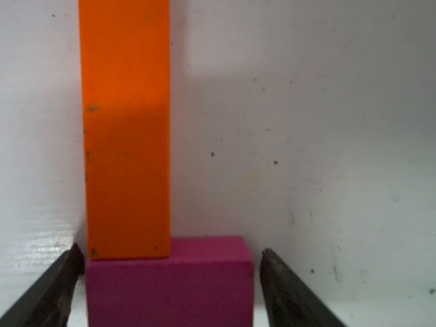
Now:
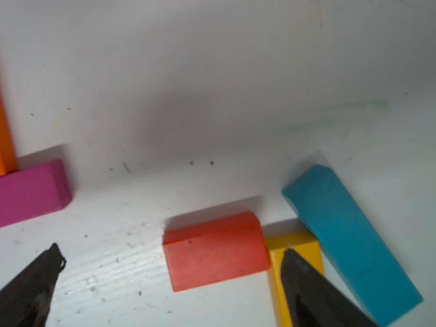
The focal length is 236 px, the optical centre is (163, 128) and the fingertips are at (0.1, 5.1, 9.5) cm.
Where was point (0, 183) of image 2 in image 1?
[155, 272]
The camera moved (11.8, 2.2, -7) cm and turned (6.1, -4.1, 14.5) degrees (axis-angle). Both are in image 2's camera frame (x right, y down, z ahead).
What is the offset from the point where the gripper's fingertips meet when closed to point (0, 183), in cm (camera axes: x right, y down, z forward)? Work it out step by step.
Match in image 1: (155, 272)
Lens distortion: small
Without the rotation = (155, 272) rotated by (-6.1, 4.1, -14.5) degrees = (214, 305)
Parallax in x = 214 - 0 = 214 px
Pixels from centre = 214 - 163 = 51 px
Depth = (focal length * move right - pixels from centre * move ahead) / parallax = (236 * 11.8 - 51 * (-7)) / 214 = (2784.8 - (-357)) / 214 = 3141.8 / 214 = 14.7 cm
Right of the camera ≈ -10.2 cm
Down from the camera ≈ 3.2 cm
Offset = (right, down, depth) - fingertips = (-10.2, 3.2, 14.7) - (0.1, 5.1, 9.5) = (-10.3, -1.9, 5.2) cm
Between the fingers? no
